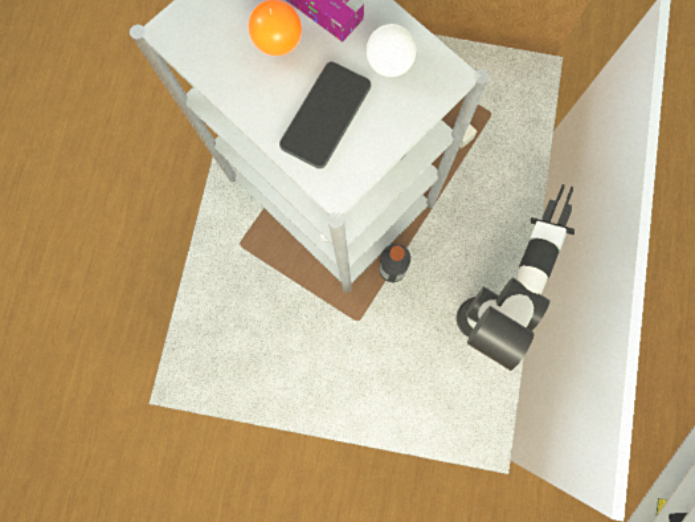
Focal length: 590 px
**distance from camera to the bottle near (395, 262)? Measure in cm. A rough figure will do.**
123

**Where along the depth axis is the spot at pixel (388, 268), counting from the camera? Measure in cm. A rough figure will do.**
126

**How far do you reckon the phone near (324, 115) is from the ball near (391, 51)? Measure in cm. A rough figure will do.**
12

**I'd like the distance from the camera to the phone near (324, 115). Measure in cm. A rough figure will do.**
79

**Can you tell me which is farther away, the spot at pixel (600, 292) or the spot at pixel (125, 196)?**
spot at pixel (125, 196)

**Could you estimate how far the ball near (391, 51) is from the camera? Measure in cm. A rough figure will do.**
75

